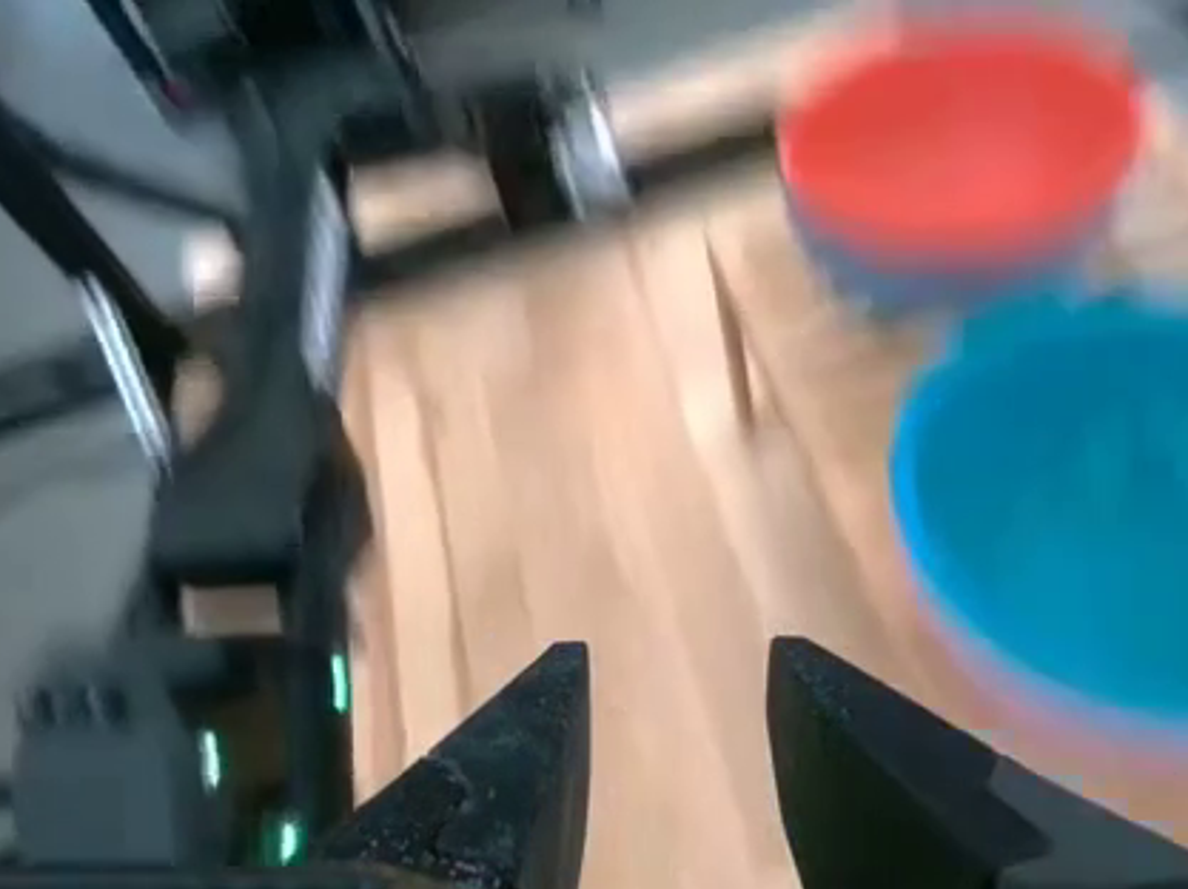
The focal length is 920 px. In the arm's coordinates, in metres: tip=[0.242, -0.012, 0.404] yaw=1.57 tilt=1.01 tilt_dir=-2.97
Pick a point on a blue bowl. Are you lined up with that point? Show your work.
Blue bowl: pixel (1186, 522)
Where the gripper would land if lowered vertically: below the picture
Gap right in the picture ≈ 0.140 m
Gap up in the picture ≈ 0.122 m
Picture right, in the arm's axes = (cos(yaw), sin(yaw)) = (cos(1.57), sin(1.57)) = (0.001, 1.000)
Picture up, in the arm's axes = (-sin(yaw), cos(yaw)) = (-1.000, 0.001)
Move = gap right × picture right + gap up × picture up = 0.140 × (0.001, 1.000) + 0.122 × (-1.000, 0.001) = (-0.122, 0.140) m
Target = tip + move = (0.242, -0.012) + (-0.122, 0.140) = (0.120, 0.128) m
Length of the move = √((-0.122)² + 0.140²) = 0.186 m
Lined up (within 0.02 m)? 0.186 ≥ 0.02, so no
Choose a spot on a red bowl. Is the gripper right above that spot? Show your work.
Red bowl: pixel (958, 143)
Where the gripper would land if lowered vertically: below the picture
Gap right in the picture ≈ 0.125 m
Gap up in the picture ≈ 0.364 m
Picture right, in the arm's axes = (cos(yaw), sin(yaw)) = (cos(1.57), sin(1.57)) = (0.001, 1.000)
Picture up, in the arm's axes = (-sin(yaw), cos(yaw)) = (-1.000, 0.001)
Move = gap right × picture right + gap up × picture up = 0.125 × (0.001, 1.000) + 0.364 × (-1.000, 0.001) = (-0.364, 0.125) m
Target = tip + move = (0.242, -0.012) + (-0.364, 0.125) = (-0.122, 0.113) m
Length of the move = √((-0.364)² + 0.125²) = 0.385 m
Lined up (within 0.02 m)? 0.385 ≥ 0.02, so no
